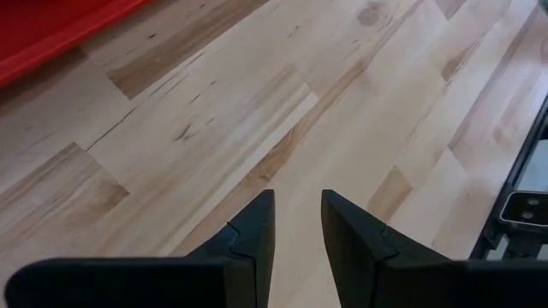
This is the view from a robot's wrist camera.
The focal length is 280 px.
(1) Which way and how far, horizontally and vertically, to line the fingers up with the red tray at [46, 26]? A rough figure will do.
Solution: Left 146 mm, up 72 mm
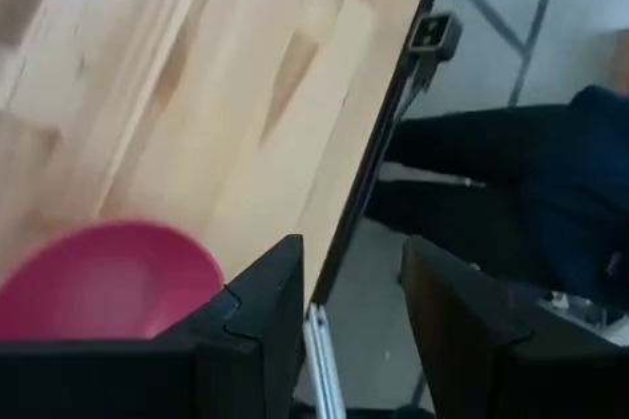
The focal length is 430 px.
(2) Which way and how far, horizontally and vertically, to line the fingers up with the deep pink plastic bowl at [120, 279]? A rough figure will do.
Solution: Left 164 mm, down 127 mm
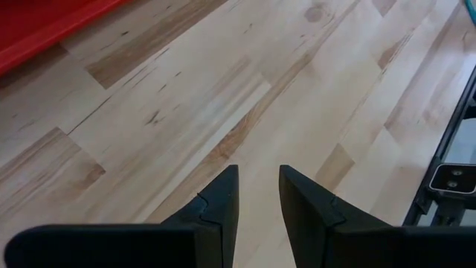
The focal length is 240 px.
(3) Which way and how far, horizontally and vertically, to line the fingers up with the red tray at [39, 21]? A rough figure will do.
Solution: Left 148 mm, up 73 mm
